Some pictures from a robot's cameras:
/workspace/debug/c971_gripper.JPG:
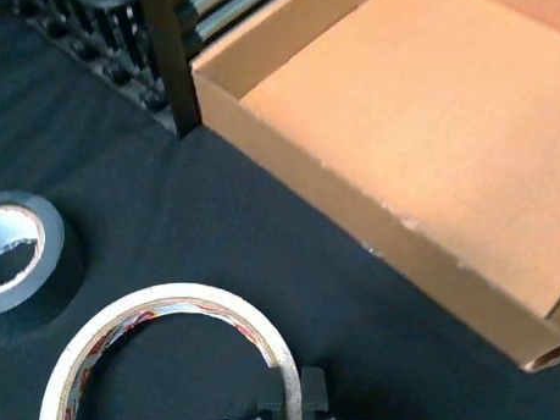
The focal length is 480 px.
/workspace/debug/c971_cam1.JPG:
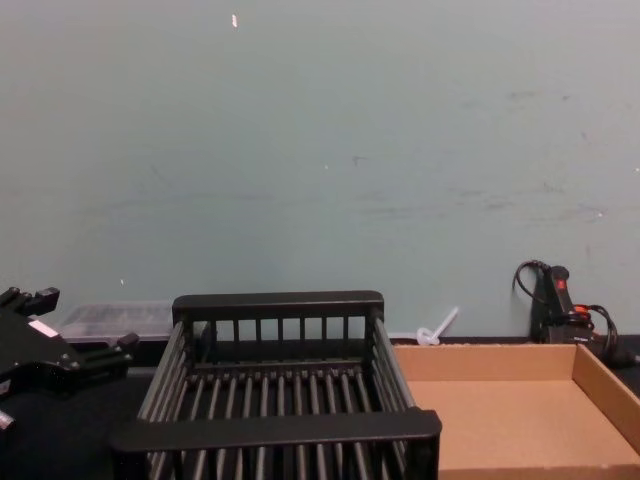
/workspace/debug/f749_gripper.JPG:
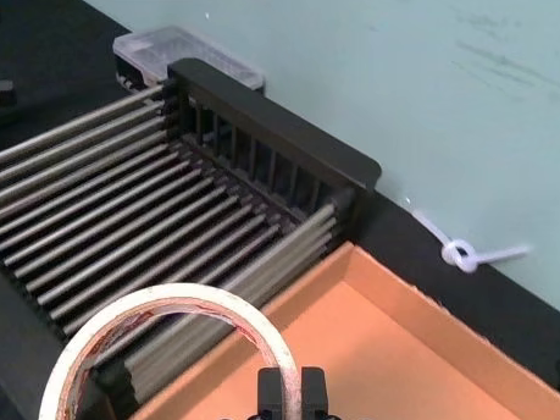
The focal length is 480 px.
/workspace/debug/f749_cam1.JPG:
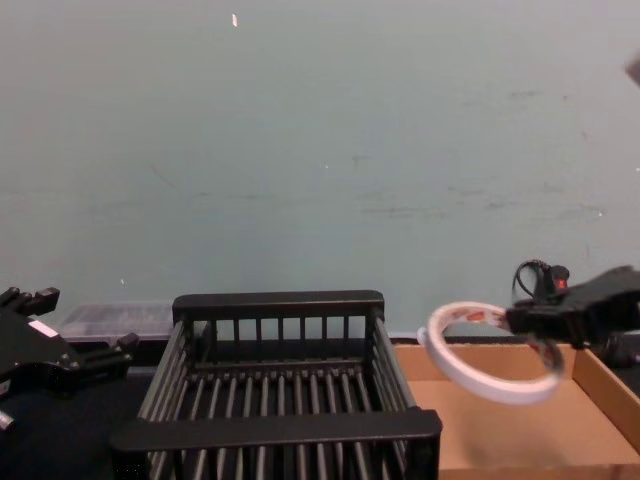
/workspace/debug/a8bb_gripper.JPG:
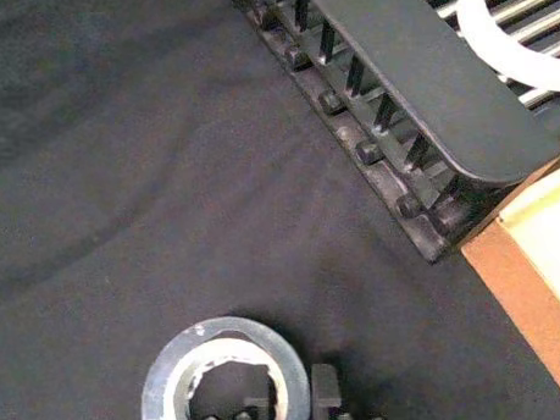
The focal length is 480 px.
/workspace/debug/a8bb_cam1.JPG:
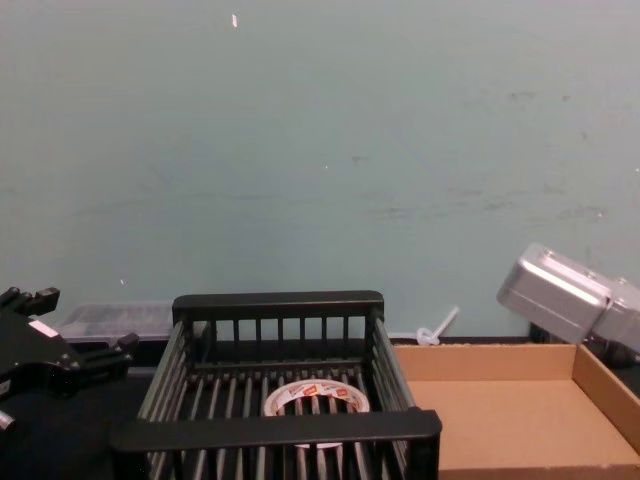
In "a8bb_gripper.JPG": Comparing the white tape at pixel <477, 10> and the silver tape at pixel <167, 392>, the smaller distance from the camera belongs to the silver tape.
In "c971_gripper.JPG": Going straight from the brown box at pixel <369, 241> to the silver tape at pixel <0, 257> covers 17.3 cm.
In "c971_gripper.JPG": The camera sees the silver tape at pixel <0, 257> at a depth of 22.4 cm.
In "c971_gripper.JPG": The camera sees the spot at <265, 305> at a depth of 20.7 cm.
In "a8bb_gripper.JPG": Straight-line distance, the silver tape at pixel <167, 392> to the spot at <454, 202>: 12.6 cm.
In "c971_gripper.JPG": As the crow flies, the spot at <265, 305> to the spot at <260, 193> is 5.9 cm.
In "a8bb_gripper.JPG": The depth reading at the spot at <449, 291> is 20.5 cm.
